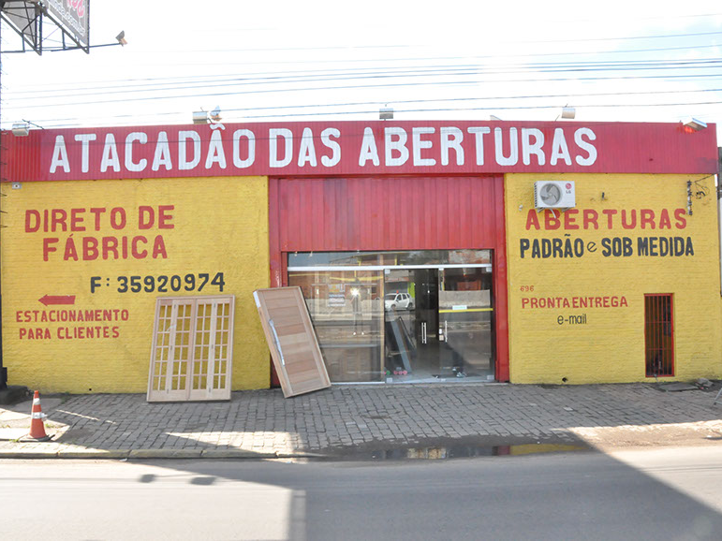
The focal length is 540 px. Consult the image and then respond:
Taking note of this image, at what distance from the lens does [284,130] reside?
11.1 meters

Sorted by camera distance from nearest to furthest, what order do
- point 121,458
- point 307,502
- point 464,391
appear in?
point 307,502, point 121,458, point 464,391

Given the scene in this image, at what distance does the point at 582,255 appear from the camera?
1132cm

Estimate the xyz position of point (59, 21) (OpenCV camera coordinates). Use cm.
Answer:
(-617, -511, 1109)

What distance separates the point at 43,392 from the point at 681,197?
45.5ft

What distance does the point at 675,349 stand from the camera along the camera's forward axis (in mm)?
11361

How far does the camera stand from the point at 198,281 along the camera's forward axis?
1106 centimetres

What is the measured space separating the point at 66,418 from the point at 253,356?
3411mm

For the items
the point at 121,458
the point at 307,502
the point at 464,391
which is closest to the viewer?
the point at 307,502

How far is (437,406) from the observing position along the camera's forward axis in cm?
949

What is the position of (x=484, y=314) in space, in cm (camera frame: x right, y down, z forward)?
(266, 96, 1153)

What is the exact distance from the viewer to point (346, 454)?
7.16 metres

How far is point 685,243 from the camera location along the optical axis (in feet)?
37.7

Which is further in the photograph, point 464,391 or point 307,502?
point 464,391

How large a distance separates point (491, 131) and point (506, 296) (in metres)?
3.48

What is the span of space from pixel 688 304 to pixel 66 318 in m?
13.0

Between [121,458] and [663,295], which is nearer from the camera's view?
[121,458]

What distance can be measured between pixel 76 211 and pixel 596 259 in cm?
1088

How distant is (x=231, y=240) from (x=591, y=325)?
7692 mm

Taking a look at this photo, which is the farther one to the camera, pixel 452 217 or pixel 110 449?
pixel 452 217

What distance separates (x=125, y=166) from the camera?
1107 centimetres

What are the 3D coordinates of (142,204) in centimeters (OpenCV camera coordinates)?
(-447, -135, 1109)

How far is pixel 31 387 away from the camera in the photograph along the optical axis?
10889 millimetres
